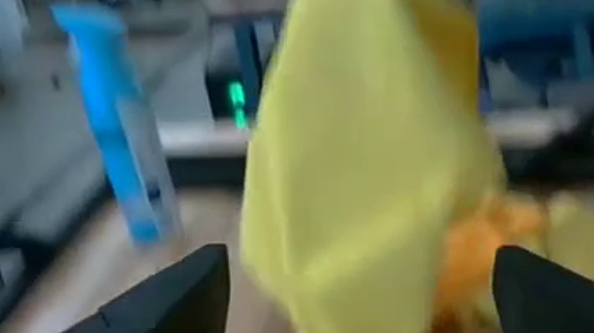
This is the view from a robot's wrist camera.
Question: I need to know if pixel <50, 213> is closer than 4 meters to the camera.
Answer: Yes.

Question: farther from camera: pixel <321, 250> than pixel <589, 238>?
Answer: No.

Question: So how far is pixel <321, 250> from pixel <568, 24>? (in m) Just the number.
Answer: 1.895

Question: How far off is pixel <202, 207> from whoever took this picture? (in m) Just the number.
Answer: 0.638

Question: Identify whichever of pixel <159, 147> and pixel <568, 24> lies farther from the camera.
Answer: pixel <568, 24>

